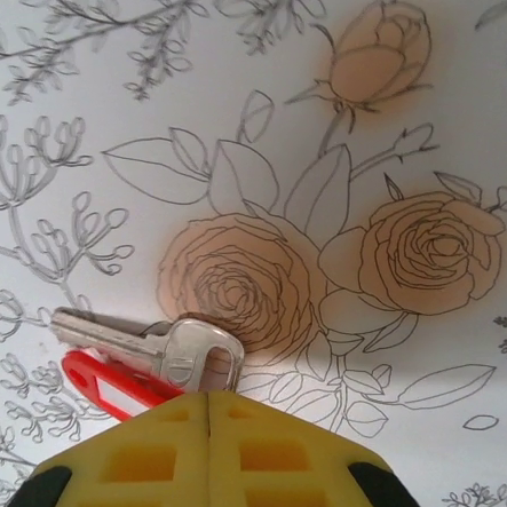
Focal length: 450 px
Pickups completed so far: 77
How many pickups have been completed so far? So far, 77 pickups have been completed.
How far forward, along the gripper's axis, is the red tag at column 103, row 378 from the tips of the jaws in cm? ~1.9 cm.
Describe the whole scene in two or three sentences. A silver key with a red plastic tag lies on a white surface printed with line drawings of flowers and leaves. Three of the flowers are tinted orange, while the rest of the pattern is plain outline. The yellow gripper fingers reach in from the bottom edge, close to the key.
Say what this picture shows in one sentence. A key and a red tag rest on a floral-patterned white surface, just in front of a yellow gripper.
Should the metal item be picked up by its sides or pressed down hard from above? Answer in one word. Sides
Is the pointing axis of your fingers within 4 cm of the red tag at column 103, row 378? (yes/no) Yes.
